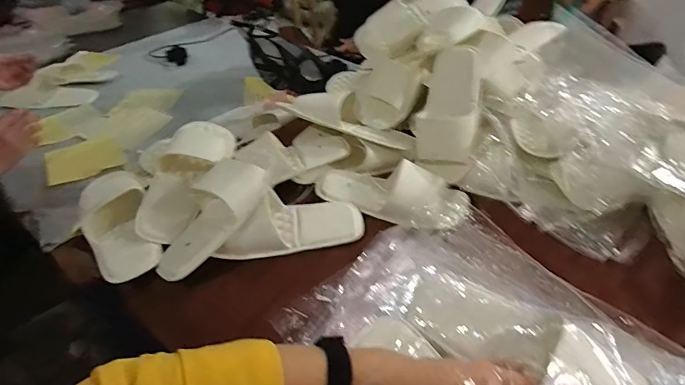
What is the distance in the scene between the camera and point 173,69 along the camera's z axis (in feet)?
4.548

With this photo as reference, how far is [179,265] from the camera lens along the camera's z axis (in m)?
0.560

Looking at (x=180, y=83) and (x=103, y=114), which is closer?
(x=103, y=114)

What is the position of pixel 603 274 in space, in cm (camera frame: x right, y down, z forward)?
(35.3, 11.1, 58.1)

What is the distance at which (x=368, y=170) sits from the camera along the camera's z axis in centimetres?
74.1

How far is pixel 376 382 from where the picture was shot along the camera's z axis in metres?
0.365

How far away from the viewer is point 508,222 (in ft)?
2.211

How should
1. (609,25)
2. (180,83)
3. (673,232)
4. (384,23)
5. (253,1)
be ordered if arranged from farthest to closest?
(253,1), (180,83), (609,25), (384,23), (673,232)

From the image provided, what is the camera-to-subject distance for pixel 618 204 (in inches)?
24.56

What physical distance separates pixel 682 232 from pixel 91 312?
3.769 ft

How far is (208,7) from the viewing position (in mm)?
1851

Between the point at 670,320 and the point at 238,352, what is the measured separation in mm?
493

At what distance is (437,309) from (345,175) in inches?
11.86

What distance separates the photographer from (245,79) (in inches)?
48.69

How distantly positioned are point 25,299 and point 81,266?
0.309 meters

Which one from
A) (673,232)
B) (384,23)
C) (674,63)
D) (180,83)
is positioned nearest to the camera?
(673,232)

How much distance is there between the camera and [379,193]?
2.259ft

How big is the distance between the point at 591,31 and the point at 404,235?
577 mm

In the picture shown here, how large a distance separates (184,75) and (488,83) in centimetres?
101.3

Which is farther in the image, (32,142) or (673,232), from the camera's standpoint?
(32,142)

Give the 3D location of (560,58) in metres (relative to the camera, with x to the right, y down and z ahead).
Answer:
(0.429, -0.265, 0.845)

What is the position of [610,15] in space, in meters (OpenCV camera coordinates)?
(0.721, -0.476, 1.152)

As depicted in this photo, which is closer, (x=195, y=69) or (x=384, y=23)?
(x=384, y=23)
